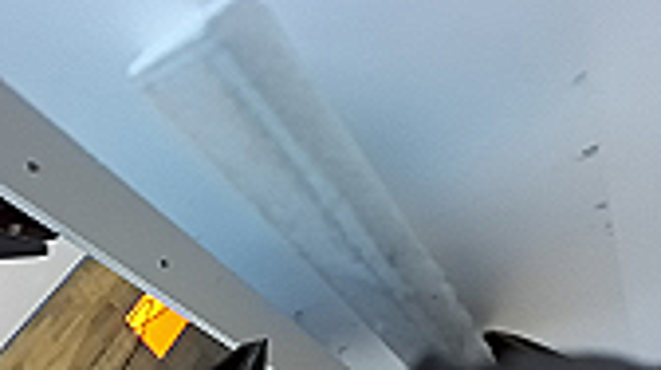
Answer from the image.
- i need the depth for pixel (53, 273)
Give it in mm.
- 1856 millimetres
